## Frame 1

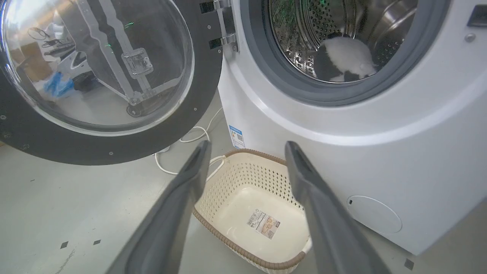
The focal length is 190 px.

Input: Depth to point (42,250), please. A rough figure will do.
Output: Approximately 56 centimetres
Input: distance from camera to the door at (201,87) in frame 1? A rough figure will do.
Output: Approximately 46 centimetres
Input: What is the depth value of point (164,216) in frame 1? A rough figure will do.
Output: Approximately 7 centimetres
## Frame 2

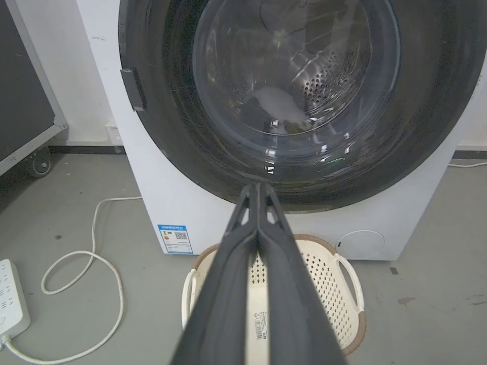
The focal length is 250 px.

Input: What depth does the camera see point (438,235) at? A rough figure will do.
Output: Approximately 69 centimetres
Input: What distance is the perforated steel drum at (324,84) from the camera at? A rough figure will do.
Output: Approximately 40 centimetres
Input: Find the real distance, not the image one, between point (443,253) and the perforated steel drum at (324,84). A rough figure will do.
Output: Approximately 61 centimetres
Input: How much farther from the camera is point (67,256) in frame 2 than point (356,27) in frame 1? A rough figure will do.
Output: 17 centimetres
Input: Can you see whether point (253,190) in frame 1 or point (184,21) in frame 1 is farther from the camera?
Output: Point (253,190) in frame 1
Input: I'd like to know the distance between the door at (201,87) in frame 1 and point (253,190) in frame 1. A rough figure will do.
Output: Approximately 36 centimetres
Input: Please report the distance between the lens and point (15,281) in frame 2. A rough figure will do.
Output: Approximately 65 centimetres
